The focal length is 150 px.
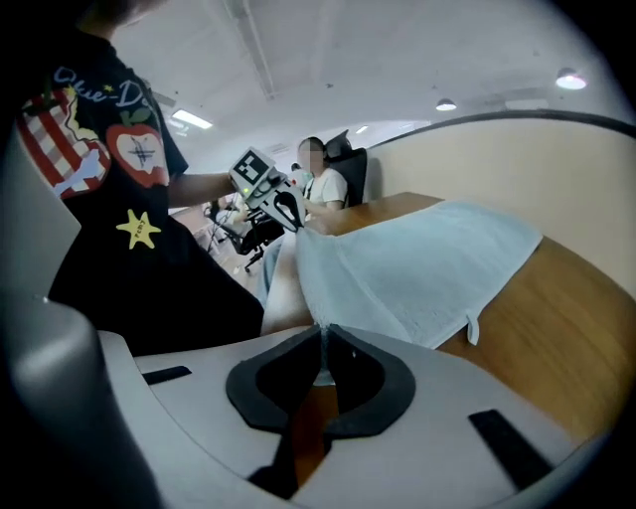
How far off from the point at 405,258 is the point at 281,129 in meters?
4.252

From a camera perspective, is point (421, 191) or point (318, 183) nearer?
point (421, 191)

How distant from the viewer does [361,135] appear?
11.977 ft

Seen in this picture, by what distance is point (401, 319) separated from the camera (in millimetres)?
143

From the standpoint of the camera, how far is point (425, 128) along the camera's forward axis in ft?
1.249

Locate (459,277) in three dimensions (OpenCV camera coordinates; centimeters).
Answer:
(18.3, 3.5, 16.2)

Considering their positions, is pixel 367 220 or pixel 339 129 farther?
pixel 339 129

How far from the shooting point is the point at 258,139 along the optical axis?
10.013 feet

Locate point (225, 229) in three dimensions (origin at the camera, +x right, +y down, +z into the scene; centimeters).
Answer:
(-110.2, -25.6, 146.6)

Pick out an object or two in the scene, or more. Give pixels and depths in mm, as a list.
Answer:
- towel [417,269]: 190 mm

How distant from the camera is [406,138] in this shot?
0.485 m

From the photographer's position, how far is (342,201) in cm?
84.8

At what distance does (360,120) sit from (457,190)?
4.142 m

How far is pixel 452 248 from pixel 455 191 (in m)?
0.331

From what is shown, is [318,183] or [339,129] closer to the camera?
[318,183]

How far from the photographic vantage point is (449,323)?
123mm

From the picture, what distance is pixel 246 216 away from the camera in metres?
1.495

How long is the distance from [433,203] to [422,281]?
40.7cm
